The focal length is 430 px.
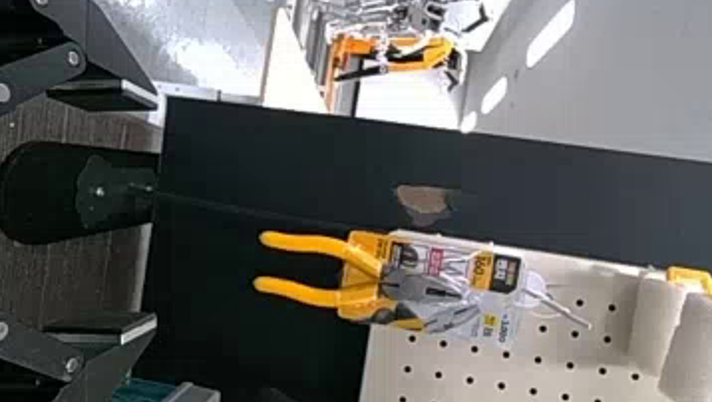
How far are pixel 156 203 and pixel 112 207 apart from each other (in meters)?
0.065

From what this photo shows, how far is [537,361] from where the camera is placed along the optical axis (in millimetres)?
398

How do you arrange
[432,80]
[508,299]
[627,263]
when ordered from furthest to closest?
[432,80] > [627,263] > [508,299]

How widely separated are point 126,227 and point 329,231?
8.32 inches

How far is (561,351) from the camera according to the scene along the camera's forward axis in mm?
395

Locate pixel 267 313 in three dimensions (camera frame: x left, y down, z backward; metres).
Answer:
(0.096, 0.122, -0.459)

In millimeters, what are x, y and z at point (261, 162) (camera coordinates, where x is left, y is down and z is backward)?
(102, -42, -463)

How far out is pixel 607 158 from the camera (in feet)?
1.444

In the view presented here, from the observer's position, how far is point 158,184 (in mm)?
473

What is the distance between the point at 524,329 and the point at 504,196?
0.133 metres

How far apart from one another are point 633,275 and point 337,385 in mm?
305

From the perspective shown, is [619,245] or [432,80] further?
[432,80]

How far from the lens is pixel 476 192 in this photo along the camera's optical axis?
448 mm

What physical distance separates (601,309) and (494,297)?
14.3cm

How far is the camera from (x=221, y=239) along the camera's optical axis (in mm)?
466

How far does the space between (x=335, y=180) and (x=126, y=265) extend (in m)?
0.246

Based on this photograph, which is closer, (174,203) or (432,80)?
(174,203)

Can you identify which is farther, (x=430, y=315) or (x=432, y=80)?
(x=432, y=80)

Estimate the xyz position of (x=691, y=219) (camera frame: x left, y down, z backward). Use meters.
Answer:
(-0.332, 0.019, -0.434)

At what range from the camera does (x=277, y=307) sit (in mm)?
458

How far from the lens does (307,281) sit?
45.5 centimetres

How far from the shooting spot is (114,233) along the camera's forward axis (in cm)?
42.9

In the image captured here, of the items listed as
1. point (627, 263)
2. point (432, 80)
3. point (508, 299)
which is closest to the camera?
point (508, 299)
